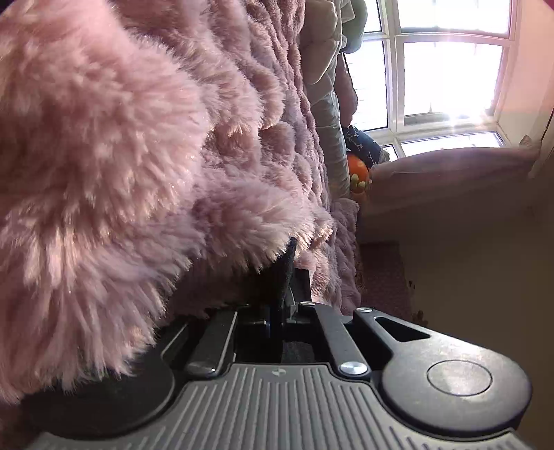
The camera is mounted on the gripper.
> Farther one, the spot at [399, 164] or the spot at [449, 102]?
spot at [449, 102]
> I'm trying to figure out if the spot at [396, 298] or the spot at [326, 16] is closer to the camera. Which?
spot at [326, 16]
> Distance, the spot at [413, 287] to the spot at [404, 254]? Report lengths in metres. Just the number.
0.30
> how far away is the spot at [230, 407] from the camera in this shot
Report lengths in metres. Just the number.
0.05
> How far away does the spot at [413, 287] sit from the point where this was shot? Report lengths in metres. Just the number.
1.95
